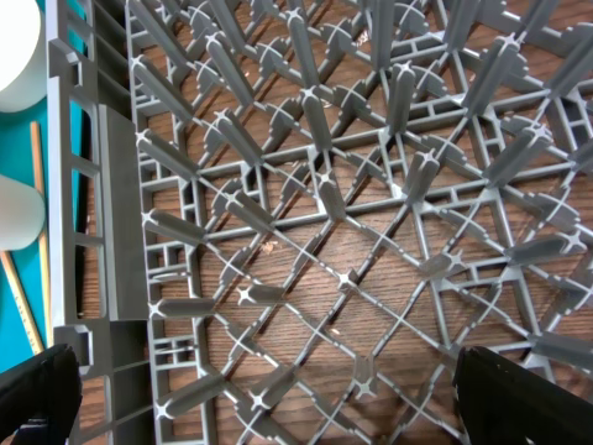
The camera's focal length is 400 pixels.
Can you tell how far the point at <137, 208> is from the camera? 30.6cm.
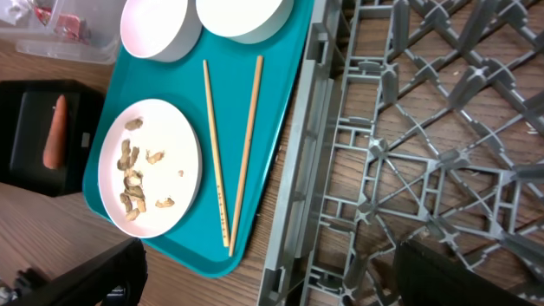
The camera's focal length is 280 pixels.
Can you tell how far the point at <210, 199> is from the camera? 35.3cm.
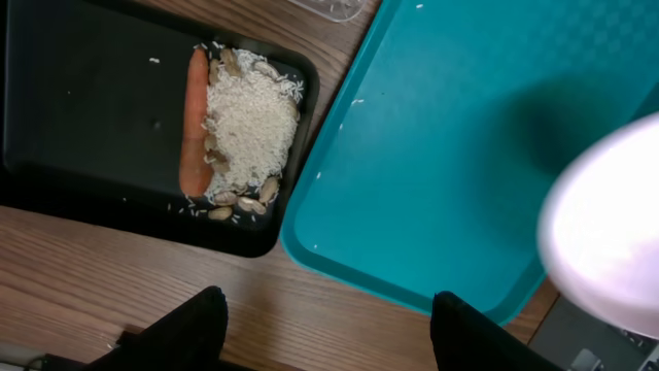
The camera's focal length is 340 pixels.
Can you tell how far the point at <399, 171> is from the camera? 33.9cm.
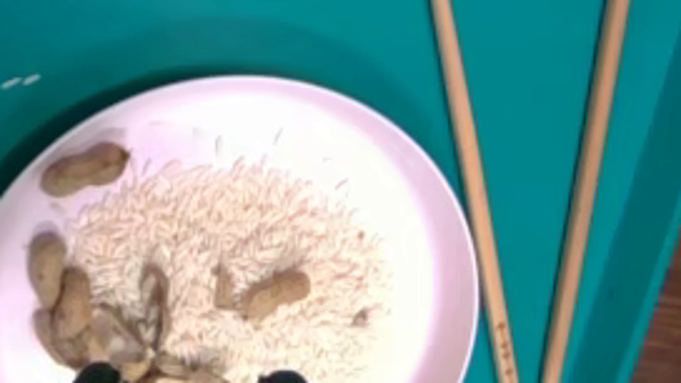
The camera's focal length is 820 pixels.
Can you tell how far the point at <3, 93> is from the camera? 25.1cm.
